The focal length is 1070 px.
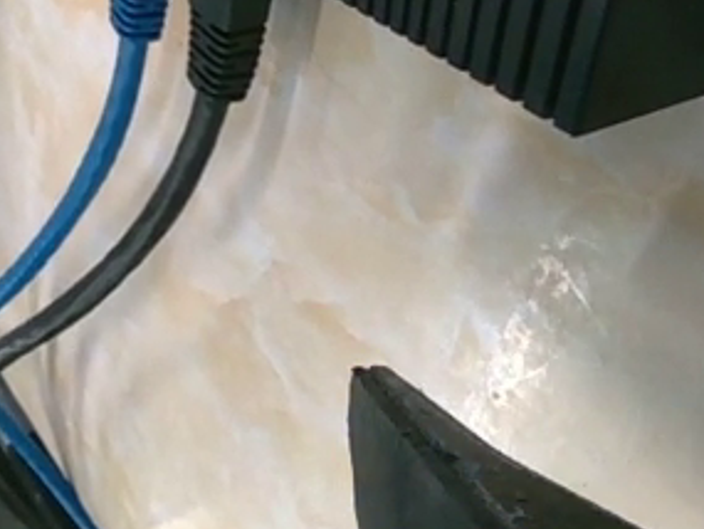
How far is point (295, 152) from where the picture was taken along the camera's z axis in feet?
0.640

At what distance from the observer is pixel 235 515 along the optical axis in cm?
26.7

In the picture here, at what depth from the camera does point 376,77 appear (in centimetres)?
17.1

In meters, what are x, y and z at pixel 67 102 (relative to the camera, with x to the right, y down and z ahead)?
(-0.072, -0.041, 0.263)

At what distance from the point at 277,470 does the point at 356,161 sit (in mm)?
89

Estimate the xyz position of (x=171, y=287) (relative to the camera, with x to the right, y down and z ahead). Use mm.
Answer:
(-44, 6, 253)

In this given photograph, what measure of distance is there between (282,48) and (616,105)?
0.288ft

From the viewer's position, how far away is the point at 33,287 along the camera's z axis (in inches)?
13.09

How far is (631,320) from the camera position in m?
0.148

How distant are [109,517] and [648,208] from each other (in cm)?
25.1

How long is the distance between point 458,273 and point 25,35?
6.15 inches

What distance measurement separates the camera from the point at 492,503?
9.8cm

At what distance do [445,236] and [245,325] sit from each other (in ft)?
0.239

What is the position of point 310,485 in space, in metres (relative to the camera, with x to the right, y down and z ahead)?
(-0.010, 0.047, 0.233)

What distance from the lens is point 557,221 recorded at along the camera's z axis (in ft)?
0.500

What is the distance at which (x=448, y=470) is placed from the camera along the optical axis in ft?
0.349

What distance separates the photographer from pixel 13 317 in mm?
358

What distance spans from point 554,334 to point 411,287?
30 millimetres
